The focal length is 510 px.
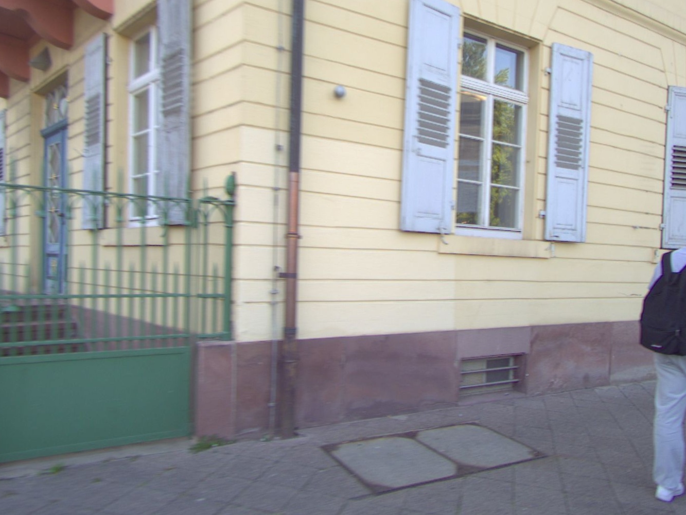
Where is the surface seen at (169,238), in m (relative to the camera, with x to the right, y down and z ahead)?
(-1.53, -0.16, 4.53)

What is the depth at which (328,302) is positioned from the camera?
13.9 feet

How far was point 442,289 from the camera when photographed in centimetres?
483

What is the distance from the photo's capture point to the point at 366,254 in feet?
14.5

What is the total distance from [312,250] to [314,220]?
238mm

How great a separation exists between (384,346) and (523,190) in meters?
2.43

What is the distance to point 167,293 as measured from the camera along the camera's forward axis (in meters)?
4.50

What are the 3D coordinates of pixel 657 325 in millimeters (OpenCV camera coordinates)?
(1865, 385, 2926)

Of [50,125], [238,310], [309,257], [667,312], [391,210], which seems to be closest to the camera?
[667,312]

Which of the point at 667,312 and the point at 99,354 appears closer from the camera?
the point at 667,312

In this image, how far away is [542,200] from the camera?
5.41 meters

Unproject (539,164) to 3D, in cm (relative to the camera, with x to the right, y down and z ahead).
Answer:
(212, -97, 542)

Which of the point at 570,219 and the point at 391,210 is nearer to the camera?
the point at 391,210

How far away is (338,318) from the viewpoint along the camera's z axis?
426cm

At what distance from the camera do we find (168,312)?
12.3 ft

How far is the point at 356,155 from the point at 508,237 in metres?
1.90

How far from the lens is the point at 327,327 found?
424cm

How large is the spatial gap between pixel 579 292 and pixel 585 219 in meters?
0.82

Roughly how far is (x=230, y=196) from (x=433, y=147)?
191cm

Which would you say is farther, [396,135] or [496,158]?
[496,158]

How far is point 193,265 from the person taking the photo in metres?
4.11

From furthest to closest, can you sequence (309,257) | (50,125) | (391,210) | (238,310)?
(50,125), (391,210), (309,257), (238,310)

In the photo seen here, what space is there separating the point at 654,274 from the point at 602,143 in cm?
337
